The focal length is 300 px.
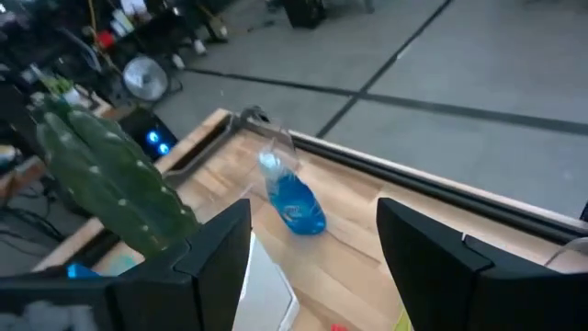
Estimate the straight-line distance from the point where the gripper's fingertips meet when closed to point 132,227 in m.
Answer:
0.217

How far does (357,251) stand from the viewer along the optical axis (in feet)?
1.440

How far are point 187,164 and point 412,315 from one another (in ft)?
2.518

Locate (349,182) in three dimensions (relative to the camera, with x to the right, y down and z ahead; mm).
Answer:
(102, 35, 535)

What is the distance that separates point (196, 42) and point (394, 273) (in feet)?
15.905

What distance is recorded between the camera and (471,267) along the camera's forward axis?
0.198 feet

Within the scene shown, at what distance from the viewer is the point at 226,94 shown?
312.2cm

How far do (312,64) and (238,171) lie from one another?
7.602ft

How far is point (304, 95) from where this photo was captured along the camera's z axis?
2467 millimetres

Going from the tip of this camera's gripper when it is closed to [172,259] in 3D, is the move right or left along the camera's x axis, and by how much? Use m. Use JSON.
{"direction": "left", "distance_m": 0.036}

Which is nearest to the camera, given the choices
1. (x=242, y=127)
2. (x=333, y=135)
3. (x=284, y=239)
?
(x=284, y=239)

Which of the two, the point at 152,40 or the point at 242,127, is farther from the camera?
the point at 152,40

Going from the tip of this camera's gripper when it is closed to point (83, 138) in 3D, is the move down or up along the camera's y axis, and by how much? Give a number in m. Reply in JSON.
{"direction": "up", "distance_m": 0.037}

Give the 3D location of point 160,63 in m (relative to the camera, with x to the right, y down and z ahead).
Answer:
(-1.650, -1.237, 3.718)

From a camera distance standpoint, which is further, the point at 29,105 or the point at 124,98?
the point at 124,98

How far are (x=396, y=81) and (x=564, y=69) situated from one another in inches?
34.94

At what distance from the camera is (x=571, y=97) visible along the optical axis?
4.729 feet

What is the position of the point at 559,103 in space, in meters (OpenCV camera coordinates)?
(1.306, -0.291, 1.447)

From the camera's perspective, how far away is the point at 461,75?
1.864 metres

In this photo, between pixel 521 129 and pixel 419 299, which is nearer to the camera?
pixel 419 299

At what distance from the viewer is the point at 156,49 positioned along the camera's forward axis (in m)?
4.102

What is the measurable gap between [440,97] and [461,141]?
1.343 feet

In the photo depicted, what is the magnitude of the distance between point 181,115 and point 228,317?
3.419 meters

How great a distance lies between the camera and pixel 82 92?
1.789m

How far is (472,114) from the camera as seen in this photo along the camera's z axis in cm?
161.4

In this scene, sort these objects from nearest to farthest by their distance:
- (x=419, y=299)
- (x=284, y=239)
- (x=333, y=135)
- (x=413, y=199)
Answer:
(x=419, y=299), (x=413, y=199), (x=284, y=239), (x=333, y=135)

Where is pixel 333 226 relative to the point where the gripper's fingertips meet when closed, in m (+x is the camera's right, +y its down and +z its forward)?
(0.056, 0.085, 0.377)
